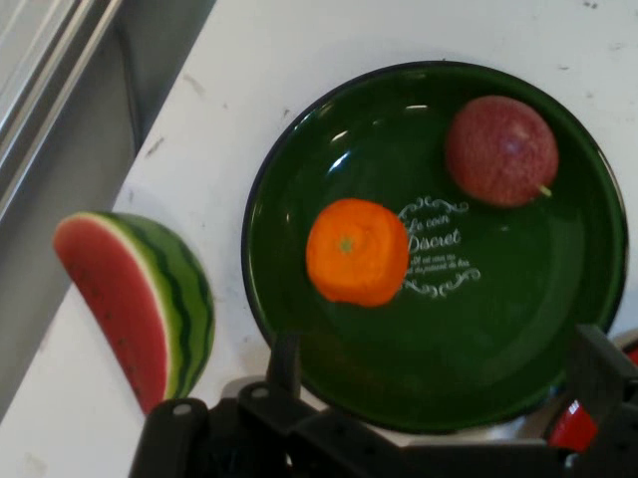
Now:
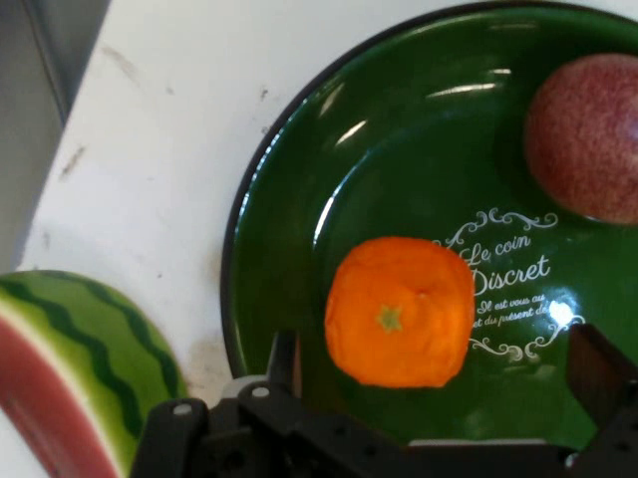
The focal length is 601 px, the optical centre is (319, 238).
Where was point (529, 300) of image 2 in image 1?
[445, 257]
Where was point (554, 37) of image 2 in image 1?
[470, 88]
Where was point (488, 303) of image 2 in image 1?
[418, 258]
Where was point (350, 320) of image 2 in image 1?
[320, 244]
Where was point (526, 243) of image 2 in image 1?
[447, 220]
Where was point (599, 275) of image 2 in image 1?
[492, 243]
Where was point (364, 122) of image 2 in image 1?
[346, 132]
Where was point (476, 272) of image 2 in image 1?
[412, 237]
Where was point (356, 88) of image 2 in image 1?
[344, 110]
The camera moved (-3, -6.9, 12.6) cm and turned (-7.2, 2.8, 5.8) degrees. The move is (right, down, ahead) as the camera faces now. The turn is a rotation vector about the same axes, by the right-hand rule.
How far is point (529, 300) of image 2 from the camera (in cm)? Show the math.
Same point in image 1: (445, 257)
Lens distortion: small
With the camera's turn undone = (445, 257) rotated by (7.2, -2.8, -5.8) degrees = (413, 170)
Disparity in y = 170 - 300 = -130 px
Pixels from centre = 170 - 238 = -68 px
Depth = (focal length * move down - pixels from centre * move ahead) / disparity = (601 * (-6.9) - (-68) * 12.6) / (-130) = (-4146.9 - (-856.8)) / (-130) = -3290.1 / (-130) = 25.3 cm
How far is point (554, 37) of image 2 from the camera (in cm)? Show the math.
Same point in image 1: (470, 88)
Lens distortion: small
With the camera's turn undone = (470, 88) rotated by (7.2, -2.8, -5.8) degrees = (425, -7)
Disparity in x = 425 - 554 = -129 px
Pixels from centre = 425 - 319 = 106 px
Depth = (focal length * move right - pixels from centre * move ahead) / disparity = (601 * (-3) - 106 * 12.6) / (-129) = (-1803 - 1335.6) / (-129) = -3138.6 / (-129) = 24.3 cm
